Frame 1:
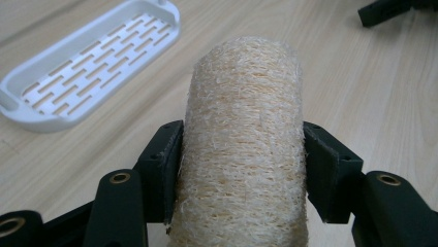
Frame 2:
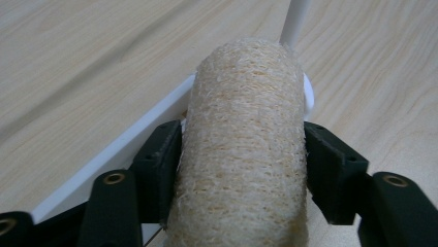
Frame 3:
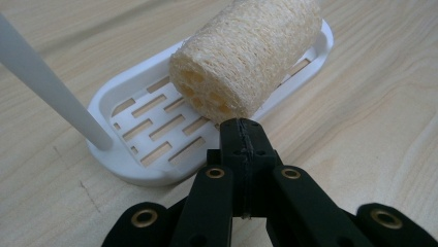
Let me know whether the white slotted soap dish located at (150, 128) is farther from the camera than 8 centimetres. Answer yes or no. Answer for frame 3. yes
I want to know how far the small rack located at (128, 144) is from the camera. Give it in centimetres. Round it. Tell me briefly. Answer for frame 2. Roughly 11 centimetres.
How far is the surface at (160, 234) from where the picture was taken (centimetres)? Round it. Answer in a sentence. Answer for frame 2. That's 9 centimetres.
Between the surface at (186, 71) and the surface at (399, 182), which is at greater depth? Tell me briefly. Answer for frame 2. Looks like the surface at (186, 71).
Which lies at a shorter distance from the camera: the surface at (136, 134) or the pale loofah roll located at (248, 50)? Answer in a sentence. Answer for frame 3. The pale loofah roll located at (248, 50) is closer.
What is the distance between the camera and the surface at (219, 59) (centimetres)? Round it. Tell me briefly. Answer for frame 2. About 8 centimetres from the camera.
